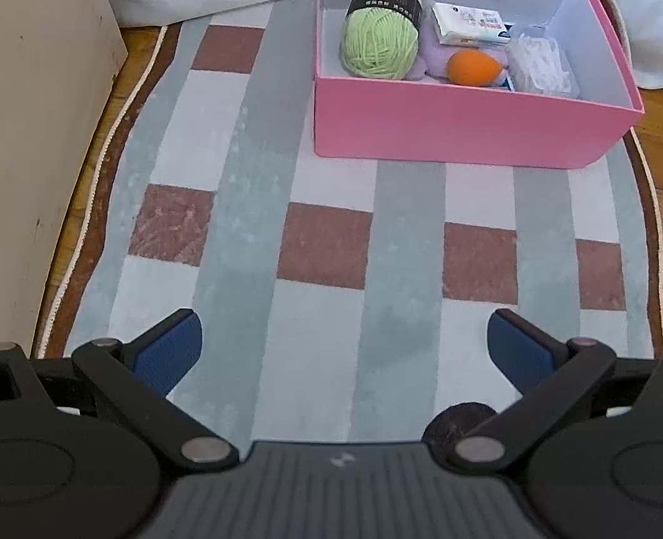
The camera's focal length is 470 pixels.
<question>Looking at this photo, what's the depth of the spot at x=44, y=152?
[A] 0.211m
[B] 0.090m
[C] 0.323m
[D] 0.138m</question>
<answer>C</answer>
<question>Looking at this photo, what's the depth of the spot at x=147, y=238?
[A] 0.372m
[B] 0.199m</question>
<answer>A</answer>
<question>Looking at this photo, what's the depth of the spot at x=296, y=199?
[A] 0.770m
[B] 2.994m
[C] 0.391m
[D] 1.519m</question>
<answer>C</answer>
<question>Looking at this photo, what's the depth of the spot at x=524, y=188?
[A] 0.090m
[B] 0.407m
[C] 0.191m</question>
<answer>B</answer>
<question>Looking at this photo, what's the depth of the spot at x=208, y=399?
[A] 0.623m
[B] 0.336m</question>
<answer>B</answer>
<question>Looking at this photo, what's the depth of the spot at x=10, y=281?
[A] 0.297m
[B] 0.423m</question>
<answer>A</answer>
